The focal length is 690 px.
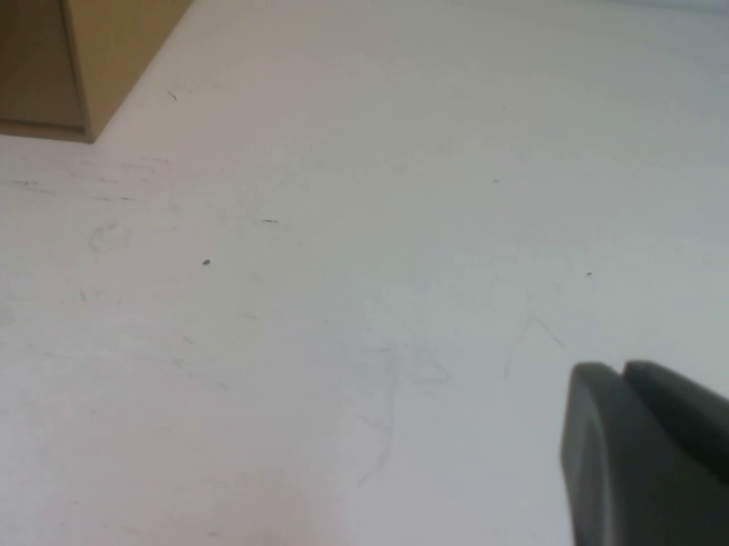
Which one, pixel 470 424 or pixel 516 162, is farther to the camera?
pixel 516 162

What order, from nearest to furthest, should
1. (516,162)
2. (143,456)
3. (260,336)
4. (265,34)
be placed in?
(143,456) < (260,336) < (516,162) < (265,34)

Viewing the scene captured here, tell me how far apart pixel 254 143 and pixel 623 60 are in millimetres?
334

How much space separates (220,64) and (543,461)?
384 mm

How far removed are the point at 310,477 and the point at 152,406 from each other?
71mm

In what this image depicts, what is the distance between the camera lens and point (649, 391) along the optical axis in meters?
0.090

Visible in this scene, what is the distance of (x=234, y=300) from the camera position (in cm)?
32.7

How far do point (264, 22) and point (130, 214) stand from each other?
288mm

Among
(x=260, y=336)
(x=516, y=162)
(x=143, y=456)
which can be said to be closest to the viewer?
(x=143, y=456)

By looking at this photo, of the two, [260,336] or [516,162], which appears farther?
[516,162]

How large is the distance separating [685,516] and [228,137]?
0.421m

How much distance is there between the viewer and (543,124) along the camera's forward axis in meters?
0.488

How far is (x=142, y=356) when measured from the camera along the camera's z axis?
0.296m

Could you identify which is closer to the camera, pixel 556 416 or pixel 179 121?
pixel 556 416

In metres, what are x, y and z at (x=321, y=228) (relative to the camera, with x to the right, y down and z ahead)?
(-0.024, -0.024, 0.376)

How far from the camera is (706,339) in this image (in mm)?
333

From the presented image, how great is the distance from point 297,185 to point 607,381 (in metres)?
0.327

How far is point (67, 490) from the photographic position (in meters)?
0.245

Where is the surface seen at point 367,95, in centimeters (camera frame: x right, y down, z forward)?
(0.2, -12.9, 50.3)

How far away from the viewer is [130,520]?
23.8 cm

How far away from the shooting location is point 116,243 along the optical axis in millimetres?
352

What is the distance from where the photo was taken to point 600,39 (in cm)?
62.0

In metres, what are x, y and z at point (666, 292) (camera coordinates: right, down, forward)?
(0.154, 0.010, 0.357)
